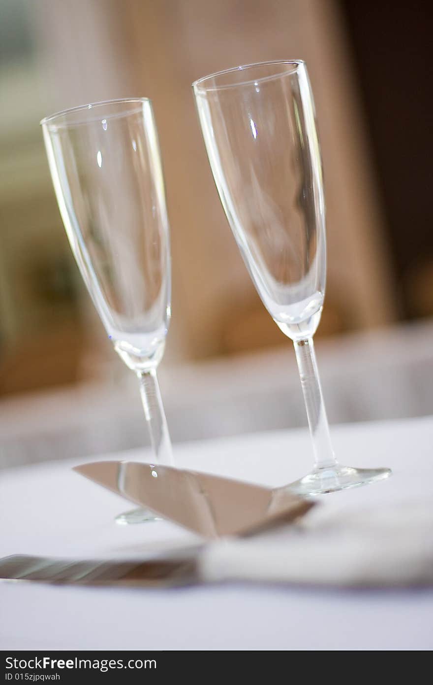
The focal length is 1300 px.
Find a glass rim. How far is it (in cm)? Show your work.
Location: (92, 105)
Opposite edges: (39, 122), (148, 98)
Span in pixels = sqrt((148 - 39)^2 + (122 - 98)^2) = 112 px
Real span: about 5.5 cm
Depth = focal length * real span / span in pixels = 1300 * 5.5 / 112 = 63.8 cm
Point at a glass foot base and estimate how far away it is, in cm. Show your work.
Location: (336, 479)
Opposite edges: (287, 488), (390, 470)
Span in pixels = sqrt((390 - 287)^2 + (488 - 470)^2) = 105 px
Real span: about 5.1 cm
Depth = focal length * real span / span in pixels = 1300 * 5.1 / 105 = 63.1 cm
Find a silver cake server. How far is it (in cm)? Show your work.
Location: (199, 498)
Opposite edges: (74, 469), (301, 514)
Span in pixels = sqrt((301 - 74)^2 + (514 - 469)^2) = 231 px
Real span: about 10.2 cm
Depth = focal length * real span / span in pixels = 1300 * 10.2 / 231 = 57.4 cm
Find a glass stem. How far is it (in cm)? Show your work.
Location: (314, 403)
Opposite edges: (303, 340), (326, 466)
Span in pixels = sqrt((326 - 303)^2 + (466 - 340)^2) = 128 px
Real span: about 6.3 cm
Depth = focal length * real span / span in pixels = 1300 * 6.3 / 128 = 64.0 cm
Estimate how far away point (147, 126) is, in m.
0.643
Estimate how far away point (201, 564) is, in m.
0.542
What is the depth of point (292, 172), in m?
0.611
